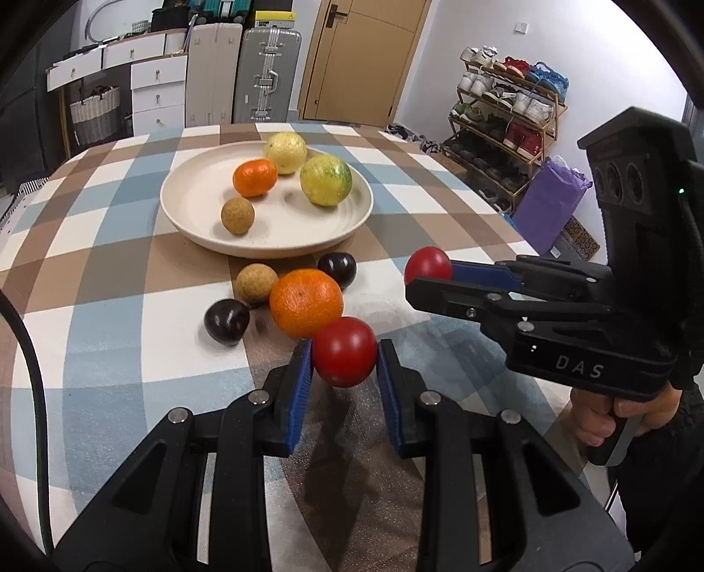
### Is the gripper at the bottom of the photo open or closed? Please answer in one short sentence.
The gripper is closed around a round red fruit.

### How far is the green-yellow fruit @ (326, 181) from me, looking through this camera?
~0.249 m

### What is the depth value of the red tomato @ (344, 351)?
~0.112 m

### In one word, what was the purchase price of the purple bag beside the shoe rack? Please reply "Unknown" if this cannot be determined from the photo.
Unknown

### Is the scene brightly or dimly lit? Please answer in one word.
Brightly

